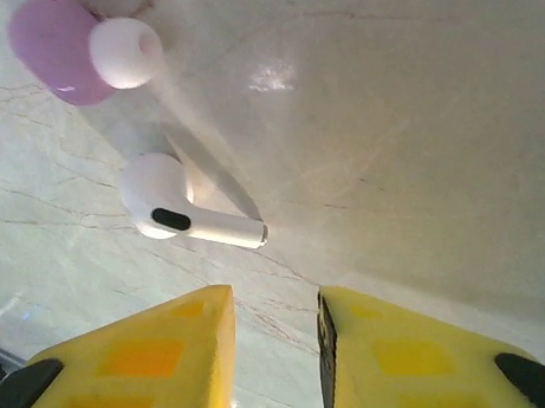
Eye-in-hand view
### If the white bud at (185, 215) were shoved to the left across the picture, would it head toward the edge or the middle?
The edge

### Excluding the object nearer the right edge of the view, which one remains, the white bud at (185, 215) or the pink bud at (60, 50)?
The pink bud

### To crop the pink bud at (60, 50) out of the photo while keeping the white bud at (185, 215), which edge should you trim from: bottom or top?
Top

